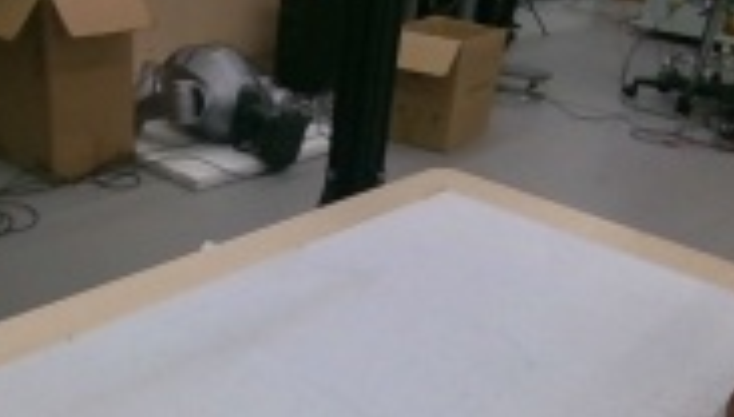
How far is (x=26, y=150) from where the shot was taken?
235.0 cm

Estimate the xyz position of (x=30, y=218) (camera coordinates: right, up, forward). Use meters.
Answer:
(-0.835, -0.024, 2.086)

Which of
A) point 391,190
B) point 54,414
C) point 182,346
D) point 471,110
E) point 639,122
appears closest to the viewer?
point 54,414

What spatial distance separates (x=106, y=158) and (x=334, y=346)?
2.06 meters

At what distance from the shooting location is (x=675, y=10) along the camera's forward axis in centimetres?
417.0

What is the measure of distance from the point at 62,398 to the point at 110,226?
173.4cm

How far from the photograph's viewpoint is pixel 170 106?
269.7 cm

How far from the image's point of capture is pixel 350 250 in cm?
67.0

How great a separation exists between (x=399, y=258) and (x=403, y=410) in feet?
0.67

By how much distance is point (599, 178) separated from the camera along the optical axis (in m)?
2.94

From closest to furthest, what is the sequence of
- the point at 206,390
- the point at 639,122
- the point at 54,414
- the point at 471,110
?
the point at 54,414, the point at 206,390, the point at 471,110, the point at 639,122

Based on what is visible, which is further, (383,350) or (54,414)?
(383,350)

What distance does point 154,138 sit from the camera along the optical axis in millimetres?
2661

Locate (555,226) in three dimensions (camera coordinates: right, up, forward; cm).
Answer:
(16.0, -1.7, 77.0)

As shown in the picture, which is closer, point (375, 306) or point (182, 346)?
point (182, 346)

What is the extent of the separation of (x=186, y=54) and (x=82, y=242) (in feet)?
3.02

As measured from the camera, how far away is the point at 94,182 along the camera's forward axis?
237.9 centimetres

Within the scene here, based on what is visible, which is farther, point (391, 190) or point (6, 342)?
point (391, 190)

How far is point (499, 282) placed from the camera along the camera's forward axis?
0.64 meters

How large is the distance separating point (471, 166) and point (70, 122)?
4.260 ft

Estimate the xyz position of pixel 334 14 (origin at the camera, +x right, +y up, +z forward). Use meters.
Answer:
(-0.129, 0.716, 3.324)

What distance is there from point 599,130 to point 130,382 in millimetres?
3262

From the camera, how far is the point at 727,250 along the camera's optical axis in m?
2.45
